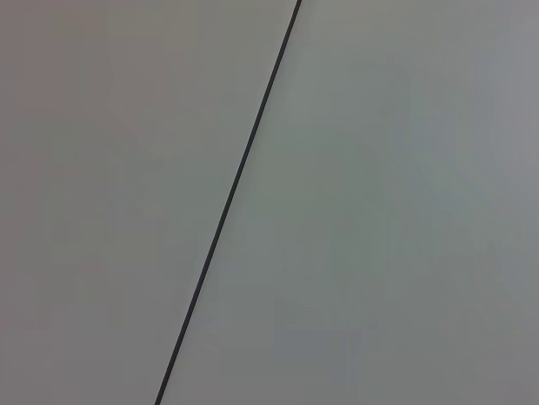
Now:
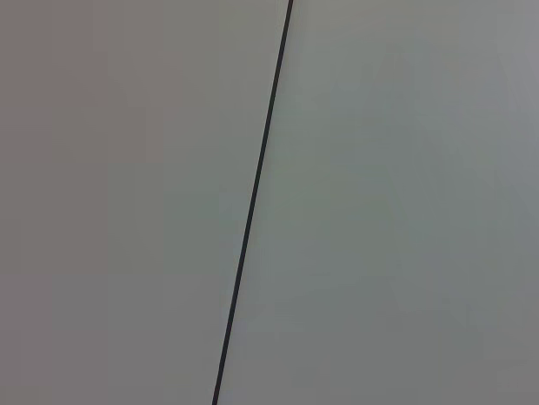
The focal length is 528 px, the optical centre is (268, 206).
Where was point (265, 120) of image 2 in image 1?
[256, 115]
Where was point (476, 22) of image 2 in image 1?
[468, 58]
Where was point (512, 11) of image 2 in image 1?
[502, 54]
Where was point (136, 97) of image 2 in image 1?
[134, 71]
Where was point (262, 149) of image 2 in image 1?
[250, 142]
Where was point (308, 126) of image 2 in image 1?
[297, 128]
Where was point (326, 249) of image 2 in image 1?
[297, 248]
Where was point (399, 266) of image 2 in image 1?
[365, 274]
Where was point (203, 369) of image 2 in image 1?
[159, 347]
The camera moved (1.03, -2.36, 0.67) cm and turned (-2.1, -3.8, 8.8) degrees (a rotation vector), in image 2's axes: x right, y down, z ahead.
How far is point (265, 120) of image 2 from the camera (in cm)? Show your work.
Match in image 1: (256, 115)
Lens distortion: small
Corrected for the turn = (256, 115) rotated by (2.1, 3.8, -8.8) degrees = (276, 95)
Shift in y = 95 - 120 = -25 px
Pixels from centre = 95 - 206 = -111 px
Depth = (focal length * move down - pixels from centre * move ahead) / shift = (528 * (-2.36) - (-111) * 0.67) / (-25) = (-1246.08 - (-74.37)) / (-25) = -1171.71 / (-25) = 46.9 cm
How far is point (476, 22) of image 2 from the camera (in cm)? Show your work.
Match in image 1: (468, 58)
Lens distortion: small
Corrected for the turn = (468, 58) rotated by (2.1, 3.8, -8.8) degrees = (484, 0)
Shift in y = 0 - 22 = -22 px
Pixels from centre = 0 - 206 = -206 px
Depth = (focal length * move down - pixels from centre * move ahead) / shift = (528 * (-2.36) - (-206) * 0.67) / (-22) = (-1246.08 - (-138.02)) / (-22) = -1108.06 / (-22) = 50.4 cm
